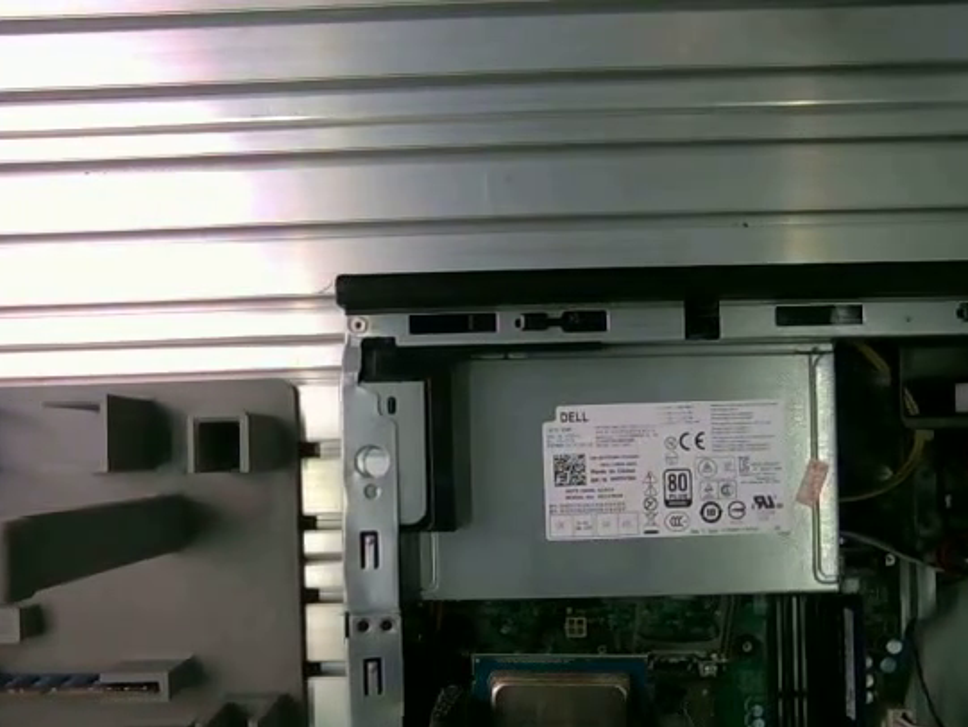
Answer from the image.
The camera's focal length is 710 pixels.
What's the grasp width for the grey power supply at (628,473)?
109 millimetres
Looking at this photo, what's the depth of the grey power supply at (628,473)?
226 millimetres
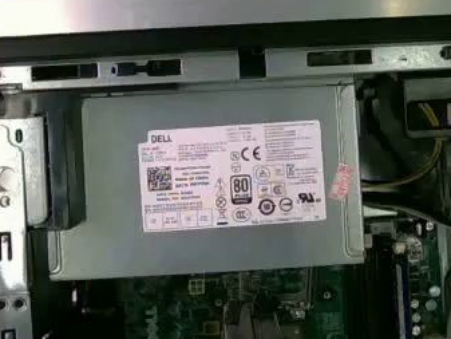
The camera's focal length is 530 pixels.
What's the grasp width for the power supply at (208,176)?
77 millimetres
Looking at this photo, what's the depth of the power supply at (208,176)?
224 millimetres
